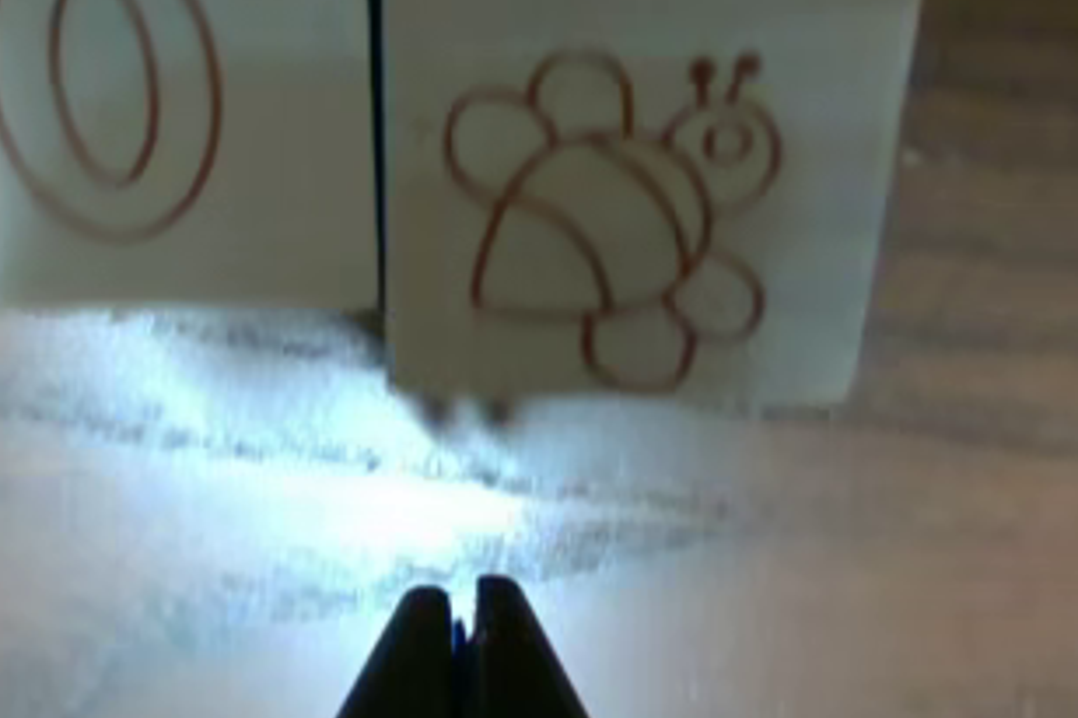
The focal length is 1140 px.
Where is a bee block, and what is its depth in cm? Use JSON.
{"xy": [642, 36], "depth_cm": 6.4}
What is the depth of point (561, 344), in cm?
7.2
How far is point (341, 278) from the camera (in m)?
0.07
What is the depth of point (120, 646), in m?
0.12
